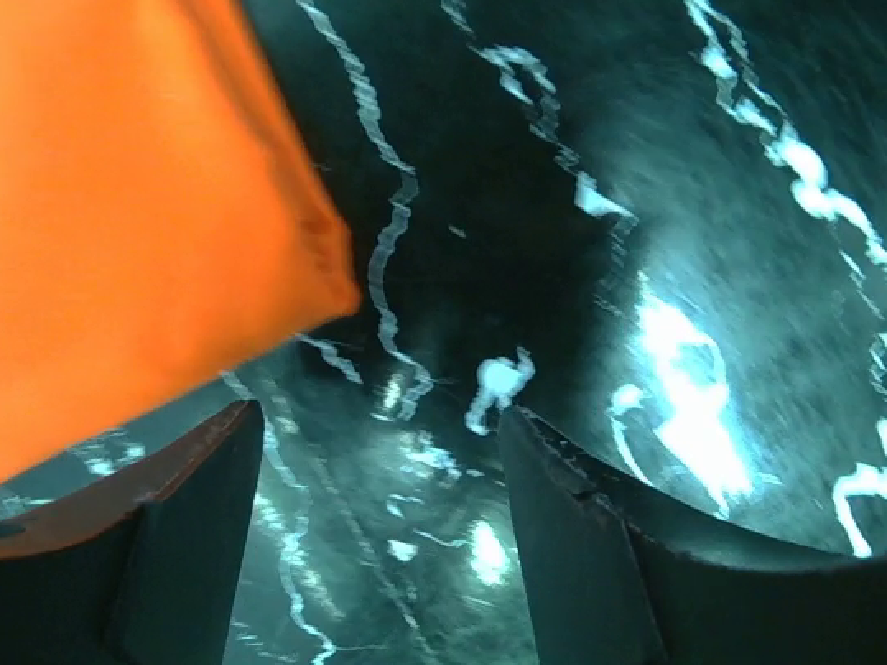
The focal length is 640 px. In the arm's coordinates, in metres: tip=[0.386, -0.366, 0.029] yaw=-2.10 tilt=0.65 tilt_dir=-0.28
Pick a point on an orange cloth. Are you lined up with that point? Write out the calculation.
Orange cloth: at (99, 221)
Going straight down, the gripper lands at: (391, 404)
Offset right in the picture ≈ -0.059 m
Offset up in the picture ≈ 0.047 m
Picture right, in the arm's axes = (cos(yaw), sin(yaw)) = (cos(-2.10), sin(-2.10)) = (-0.505, -0.863)
Picture up, in the arm's axes = (-sin(yaw), cos(yaw)) = (0.863, -0.505)
Move = offset right * picture right + offset up * picture up = -0.059 * (-0.505, -0.863) + 0.047 * (0.863, -0.505) = (0.070, 0.027) m
New position = tip + move = (0.386, -0.366) + (0.070, 0.027) = (0.456, -0.339) m
Length of the move = sqrt(0.070^2 + 0.027^2) = 0.075 m
Lined up (within 0.02 m)? 0.075 >= 0.02, so no
